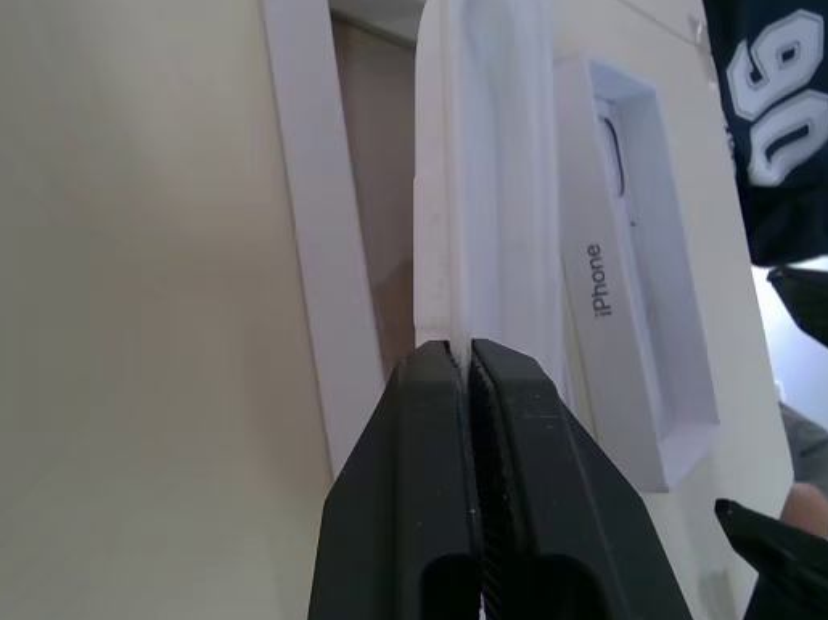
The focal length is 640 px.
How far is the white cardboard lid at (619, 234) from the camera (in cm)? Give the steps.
Actual size ≈ 19.3 cm
Endpoints: (591, 60), (663, 493)
Size in the image = √((663 − 591)² + (493 − 60)²) = 439 px
Depth = focal length × actual size ÷ size in the image = 640 × 19.3 ÷ 439 = 28.1 cm
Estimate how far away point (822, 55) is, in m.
0.765
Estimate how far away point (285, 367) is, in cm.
15.9
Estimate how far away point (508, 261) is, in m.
0.148
